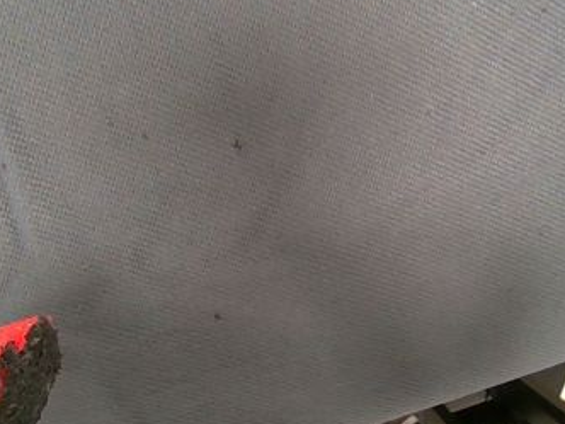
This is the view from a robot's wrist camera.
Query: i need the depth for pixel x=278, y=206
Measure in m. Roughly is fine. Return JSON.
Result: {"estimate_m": 0.14}
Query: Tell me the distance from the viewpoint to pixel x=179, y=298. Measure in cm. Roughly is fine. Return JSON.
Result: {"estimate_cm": 14}
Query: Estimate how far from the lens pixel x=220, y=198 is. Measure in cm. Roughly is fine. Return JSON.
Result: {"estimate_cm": 14}
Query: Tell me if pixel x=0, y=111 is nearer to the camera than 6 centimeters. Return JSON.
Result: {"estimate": false}
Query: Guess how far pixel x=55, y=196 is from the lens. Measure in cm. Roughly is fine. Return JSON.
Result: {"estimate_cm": 13}
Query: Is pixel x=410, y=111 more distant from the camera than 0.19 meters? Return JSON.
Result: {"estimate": false}
